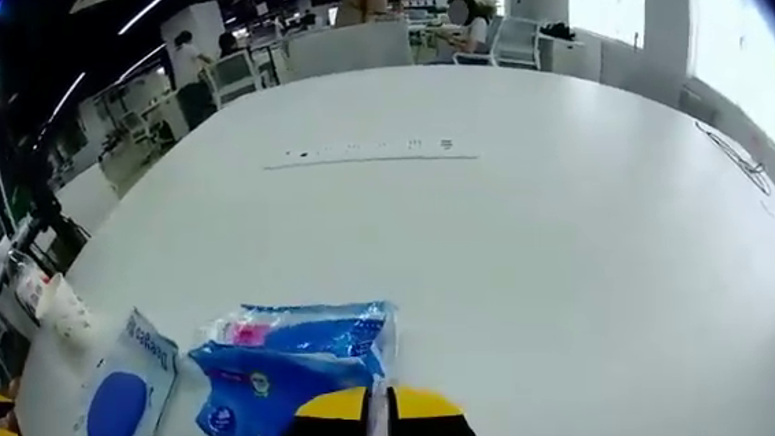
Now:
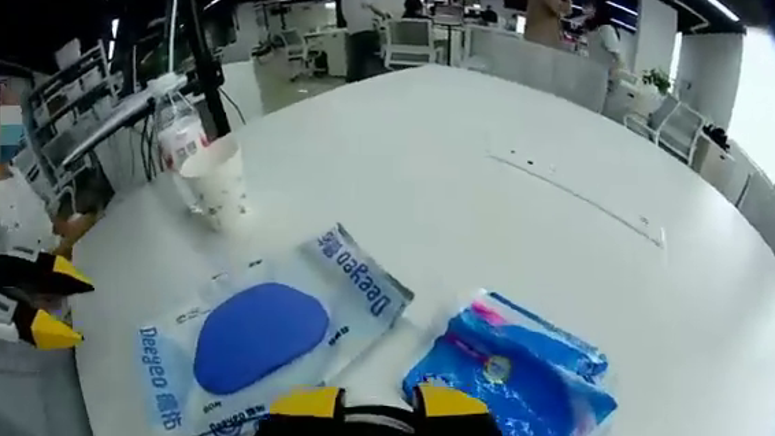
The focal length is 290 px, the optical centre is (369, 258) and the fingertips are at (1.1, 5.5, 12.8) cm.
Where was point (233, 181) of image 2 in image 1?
[68, 305]
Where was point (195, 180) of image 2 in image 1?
[44, 317]
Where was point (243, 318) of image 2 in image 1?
[104, 409]
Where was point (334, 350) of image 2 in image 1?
[151, 409]
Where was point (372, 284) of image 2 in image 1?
[155, 346]
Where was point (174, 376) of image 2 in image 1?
out of view
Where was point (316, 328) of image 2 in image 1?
[140, 396]
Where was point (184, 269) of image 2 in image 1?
[68, 389]
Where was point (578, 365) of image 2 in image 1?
[344, 337]
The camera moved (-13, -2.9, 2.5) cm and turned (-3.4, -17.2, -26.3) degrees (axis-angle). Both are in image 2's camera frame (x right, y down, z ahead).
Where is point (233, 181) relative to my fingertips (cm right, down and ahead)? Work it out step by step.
Match in image 1: (68, 305)
Lens distortion: too large to triangulate
Depth ≈ 25.0 cm
Right of the camera ≈ -13.1 cm
Down from the camera ≈ -7.3 cm
Offset = (right, down, depth) − fingertips = (-13.1, -7.3, 25.0) − (1.1, 5.5, 12.8) = (-14.2, -12.8, 12.2) cm
If I closed now, would that point be between the fingertips? no
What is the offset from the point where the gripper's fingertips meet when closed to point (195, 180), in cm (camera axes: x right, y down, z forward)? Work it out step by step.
Match in image 1: (44, 317)
Lens distortion: too large to triangulate
Depth ≈ 22.5 cm
Right of the camera ≈ -16.1 cm
Down from the camera ≈ -7.1 cm
Offset = (right, down, depth) − fingertips = (-16.1, -7.1, 22.5) − (1.1, 5.5, 12.8) = (-17.2, -12.6, 9.7) cm
If I closed now, would that point be between the fingertips? no
